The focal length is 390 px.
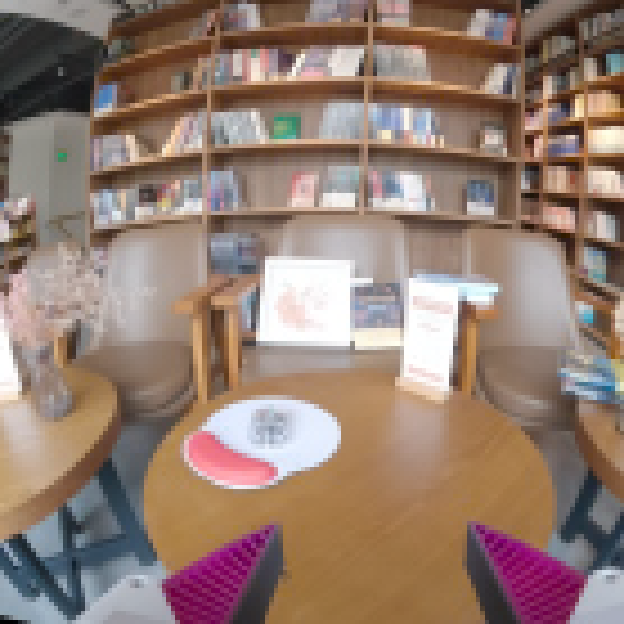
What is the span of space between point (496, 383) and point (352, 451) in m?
0.602

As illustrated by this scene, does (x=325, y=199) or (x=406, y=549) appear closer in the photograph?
(x=406, y=549)

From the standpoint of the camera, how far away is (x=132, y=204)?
2266mm

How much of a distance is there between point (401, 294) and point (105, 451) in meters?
1.018

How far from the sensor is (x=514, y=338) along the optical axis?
1263 millimetres

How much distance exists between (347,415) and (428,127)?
6.043 ft

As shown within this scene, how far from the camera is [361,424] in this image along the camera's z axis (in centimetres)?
63.8

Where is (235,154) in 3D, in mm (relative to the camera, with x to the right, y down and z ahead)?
(-511, -1012, 2341)

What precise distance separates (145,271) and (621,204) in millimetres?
3244

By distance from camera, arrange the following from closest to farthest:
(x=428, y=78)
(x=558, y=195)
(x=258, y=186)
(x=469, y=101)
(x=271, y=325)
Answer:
(x=271, y=325) < (x=428, y=78) < (x=469, y=101) < (x=258, y=186) < (x=558, y=195)

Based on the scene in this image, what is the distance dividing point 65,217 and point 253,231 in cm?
459.0

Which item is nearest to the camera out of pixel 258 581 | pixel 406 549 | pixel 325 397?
pixel 258 581

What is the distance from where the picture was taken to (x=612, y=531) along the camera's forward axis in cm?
48.3

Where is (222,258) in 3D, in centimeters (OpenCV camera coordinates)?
(-54.0, -33.3, 230.4)

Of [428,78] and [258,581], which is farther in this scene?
[428,78]

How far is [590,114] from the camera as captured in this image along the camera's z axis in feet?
7.570

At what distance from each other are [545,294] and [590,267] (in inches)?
79.00

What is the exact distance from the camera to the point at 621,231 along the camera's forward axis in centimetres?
235.7

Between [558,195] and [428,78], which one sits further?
[558,195]

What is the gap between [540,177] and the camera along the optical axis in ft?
11.587

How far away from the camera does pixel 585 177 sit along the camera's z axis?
2544mm

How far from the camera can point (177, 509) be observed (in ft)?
1.456

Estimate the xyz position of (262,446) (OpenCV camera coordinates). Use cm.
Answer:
(-8.1, 20.3, 58.0)
